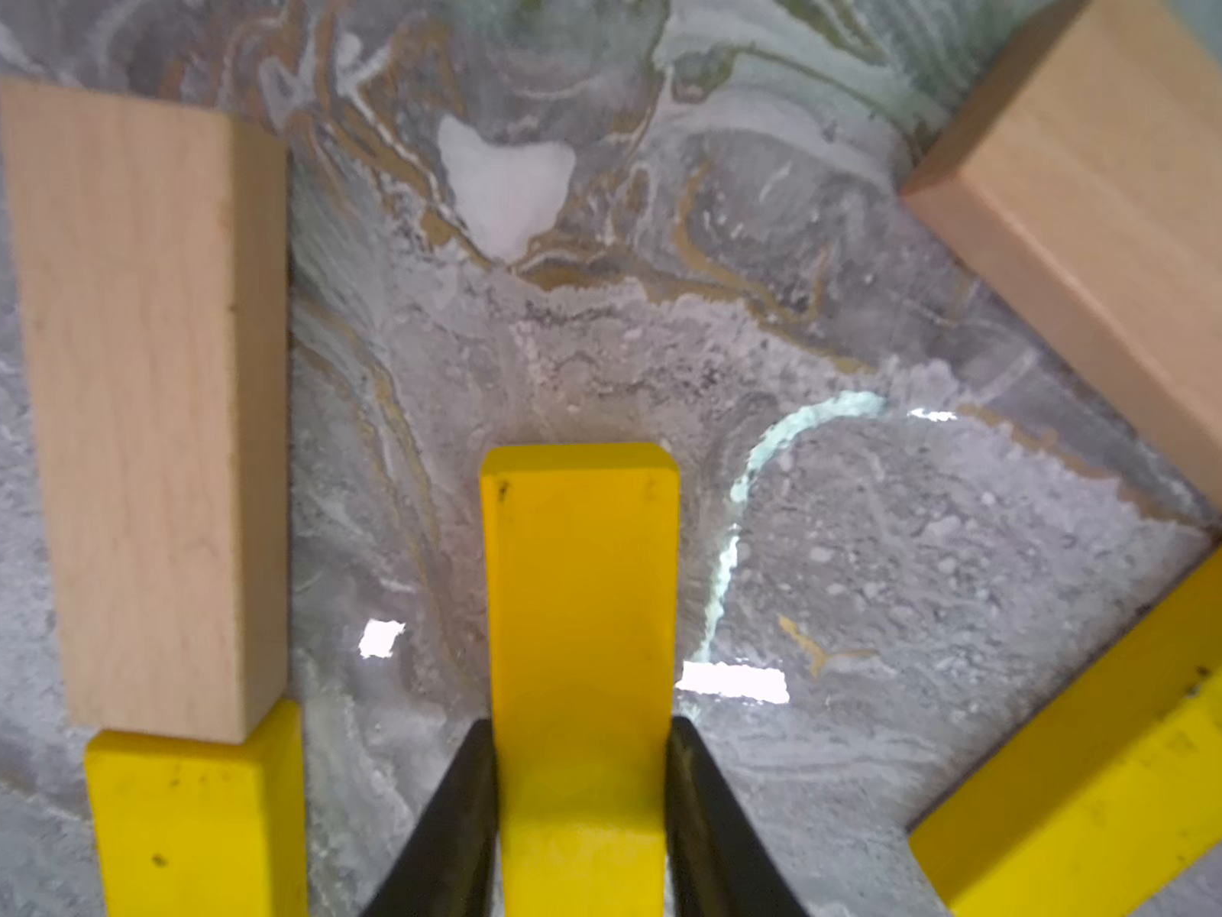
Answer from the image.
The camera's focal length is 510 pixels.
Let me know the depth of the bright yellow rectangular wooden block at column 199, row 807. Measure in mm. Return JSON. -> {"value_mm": 87}
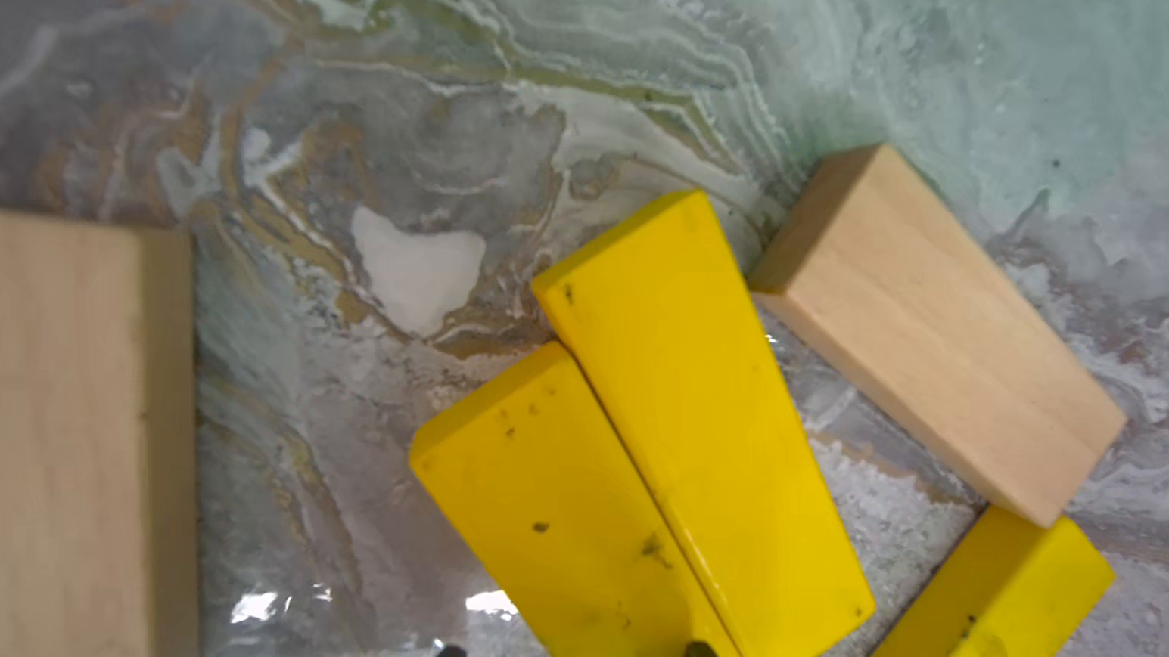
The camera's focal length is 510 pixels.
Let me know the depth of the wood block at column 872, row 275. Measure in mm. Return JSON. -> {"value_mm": 89}
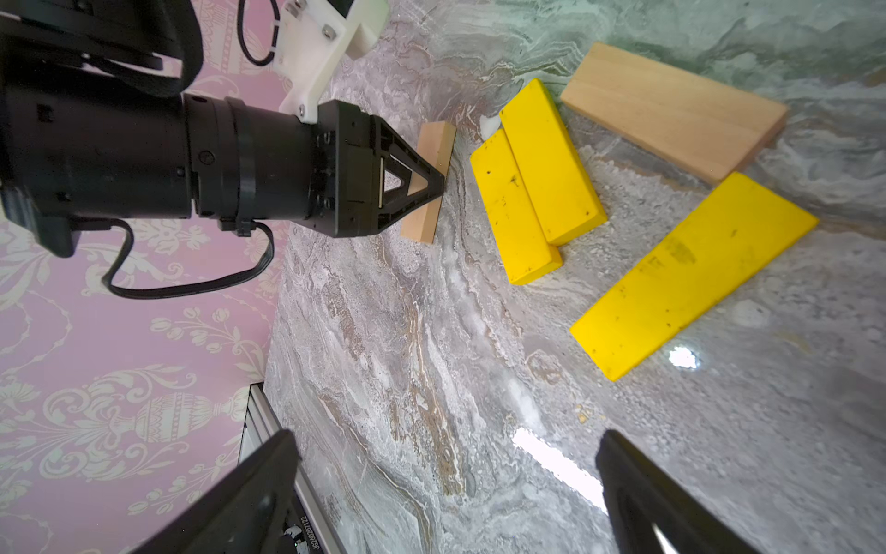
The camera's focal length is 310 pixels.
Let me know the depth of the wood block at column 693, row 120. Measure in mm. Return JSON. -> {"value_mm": 130}
